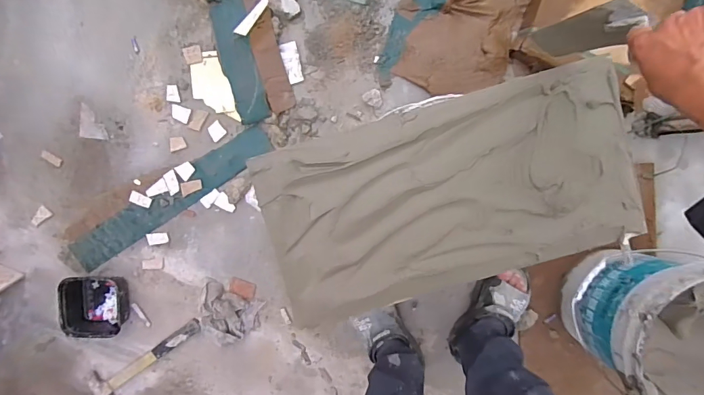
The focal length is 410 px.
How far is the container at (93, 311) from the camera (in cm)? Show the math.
Endpoints: (58, 308), (130, 308)
Physical span ≈ 19.0 cm
Span in pixels = 130 − 58 = 72 px
Depth = focal length × physical span / span in pixels = 410 × 19.0 / 72 = 108.2 cm
